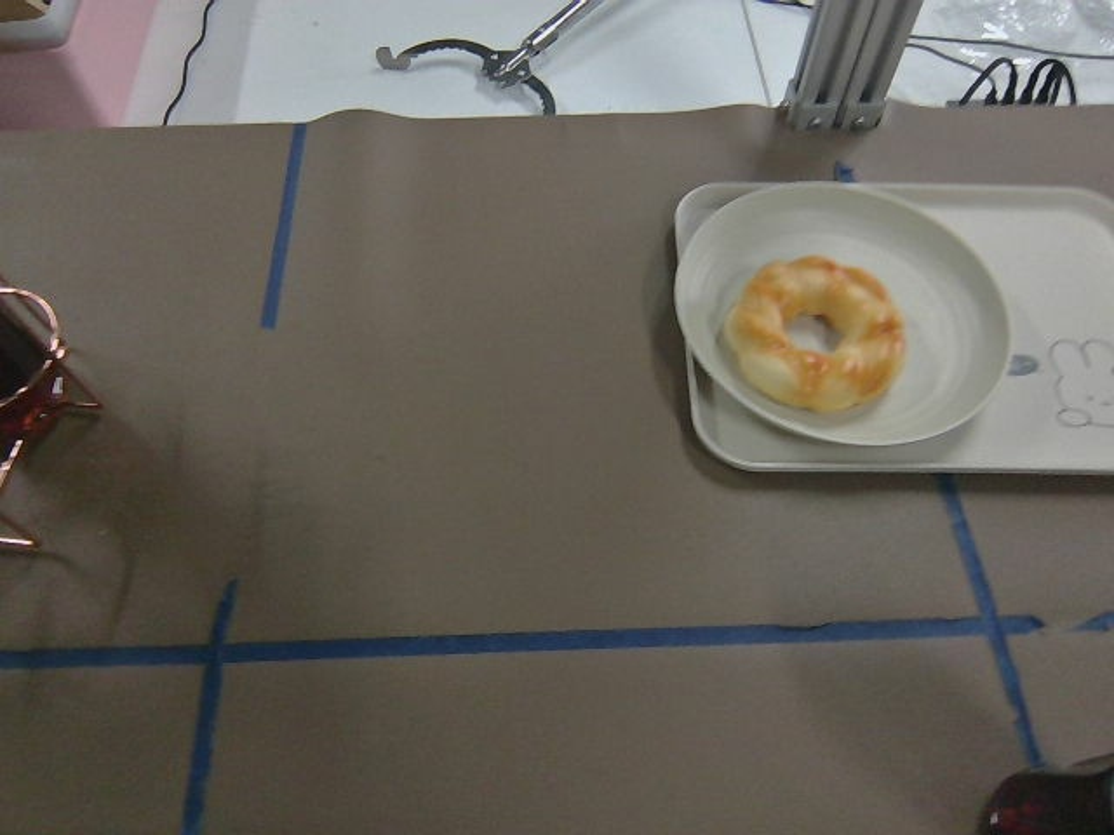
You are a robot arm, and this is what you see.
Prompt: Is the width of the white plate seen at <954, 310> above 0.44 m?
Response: No

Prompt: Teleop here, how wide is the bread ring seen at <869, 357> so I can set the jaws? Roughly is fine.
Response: 0.10 m

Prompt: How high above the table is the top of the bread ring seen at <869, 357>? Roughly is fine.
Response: 0.02 m

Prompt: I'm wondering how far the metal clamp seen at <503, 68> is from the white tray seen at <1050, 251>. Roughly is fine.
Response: 0.49 m

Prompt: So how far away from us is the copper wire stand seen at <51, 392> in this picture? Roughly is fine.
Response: 0.49 m

